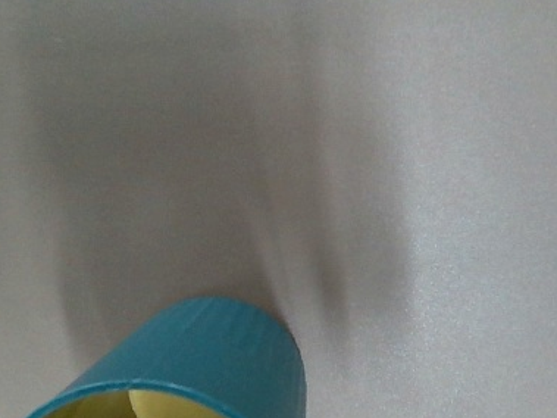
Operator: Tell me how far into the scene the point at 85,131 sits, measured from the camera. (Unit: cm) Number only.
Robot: 23.1
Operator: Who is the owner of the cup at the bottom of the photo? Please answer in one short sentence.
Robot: It is not possible to tell from the photo who owns the cup.
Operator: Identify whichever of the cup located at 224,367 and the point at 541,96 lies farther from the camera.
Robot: point at 541,96
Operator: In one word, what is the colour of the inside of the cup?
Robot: Yellow
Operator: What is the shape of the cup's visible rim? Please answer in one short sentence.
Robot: The visible part of the cup's rim is curved.
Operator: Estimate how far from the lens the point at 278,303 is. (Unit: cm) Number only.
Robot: 22.8
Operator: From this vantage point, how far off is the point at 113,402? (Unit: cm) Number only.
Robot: 21.6
